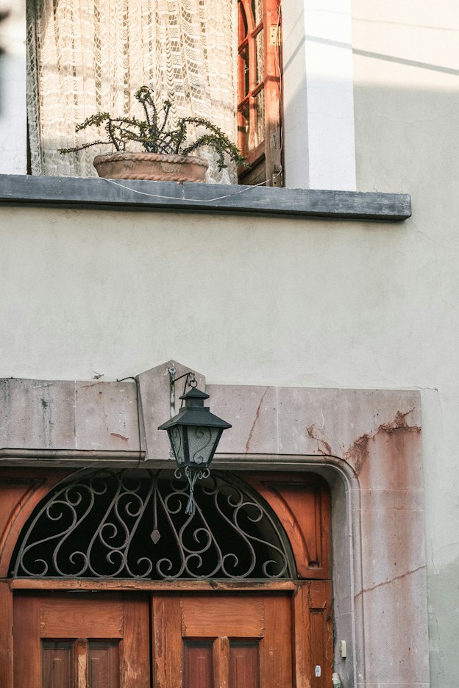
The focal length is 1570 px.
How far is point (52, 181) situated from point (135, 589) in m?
2.04

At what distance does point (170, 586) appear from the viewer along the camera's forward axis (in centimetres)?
777

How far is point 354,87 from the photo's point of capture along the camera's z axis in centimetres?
815

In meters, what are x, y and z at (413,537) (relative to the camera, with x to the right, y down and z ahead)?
(0.91, 0.96, 7.74)

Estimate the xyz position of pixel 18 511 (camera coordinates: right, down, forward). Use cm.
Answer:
(-102, 81, 760)

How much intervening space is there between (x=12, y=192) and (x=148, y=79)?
143 centimetres

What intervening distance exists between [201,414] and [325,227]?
1.39 meters

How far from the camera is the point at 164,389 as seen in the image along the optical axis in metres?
7.60

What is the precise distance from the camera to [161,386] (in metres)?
7.60

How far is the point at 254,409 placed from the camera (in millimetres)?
7704

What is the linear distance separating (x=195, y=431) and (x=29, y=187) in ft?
4.85

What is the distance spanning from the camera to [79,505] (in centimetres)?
783

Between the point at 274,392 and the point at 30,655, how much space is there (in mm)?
1737

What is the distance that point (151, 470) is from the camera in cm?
778

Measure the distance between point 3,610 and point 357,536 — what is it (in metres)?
1.75

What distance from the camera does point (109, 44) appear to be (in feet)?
28.4

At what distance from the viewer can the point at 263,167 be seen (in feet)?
28.1

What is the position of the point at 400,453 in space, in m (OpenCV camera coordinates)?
(0.85, 0.55, 7.81)
